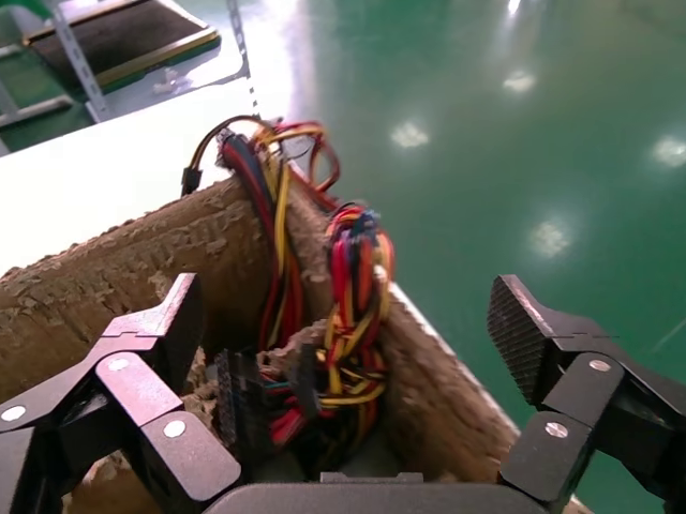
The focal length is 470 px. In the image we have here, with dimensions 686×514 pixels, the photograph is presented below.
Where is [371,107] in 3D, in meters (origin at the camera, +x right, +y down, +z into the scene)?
(0.118, -0.640, 2.018)

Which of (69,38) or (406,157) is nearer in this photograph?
(69,38)

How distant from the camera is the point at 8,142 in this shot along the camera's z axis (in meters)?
1.932

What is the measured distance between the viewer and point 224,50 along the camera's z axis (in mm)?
1613

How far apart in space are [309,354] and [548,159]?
1.725 metres

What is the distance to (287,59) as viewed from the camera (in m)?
2.347

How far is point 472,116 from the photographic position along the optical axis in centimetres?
193.6

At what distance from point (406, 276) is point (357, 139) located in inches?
28.21

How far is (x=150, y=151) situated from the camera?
777 mm

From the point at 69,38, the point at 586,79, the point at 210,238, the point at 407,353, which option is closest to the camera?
the point at 407,353

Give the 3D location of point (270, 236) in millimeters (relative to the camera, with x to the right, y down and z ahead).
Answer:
(-44, -13, 280)

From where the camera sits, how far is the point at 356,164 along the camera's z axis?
1.761 metres

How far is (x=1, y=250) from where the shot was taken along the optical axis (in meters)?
0.635

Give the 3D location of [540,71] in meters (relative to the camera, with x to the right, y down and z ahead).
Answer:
(0.881, -0.832, 2.144)

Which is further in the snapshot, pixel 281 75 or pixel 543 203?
pixel 281 75

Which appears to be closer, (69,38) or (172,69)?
(69,38)

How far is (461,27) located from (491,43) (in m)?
0.223

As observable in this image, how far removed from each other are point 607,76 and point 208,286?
2302 millimetres

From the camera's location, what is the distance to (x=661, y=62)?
2131mm

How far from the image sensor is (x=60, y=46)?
61.42 inches

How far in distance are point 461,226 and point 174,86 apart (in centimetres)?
101.6

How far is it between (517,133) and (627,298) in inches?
31.26

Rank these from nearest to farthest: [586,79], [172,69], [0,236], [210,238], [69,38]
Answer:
[210,238] < [0,236] < [69,38] < [172,69] < [586,79]
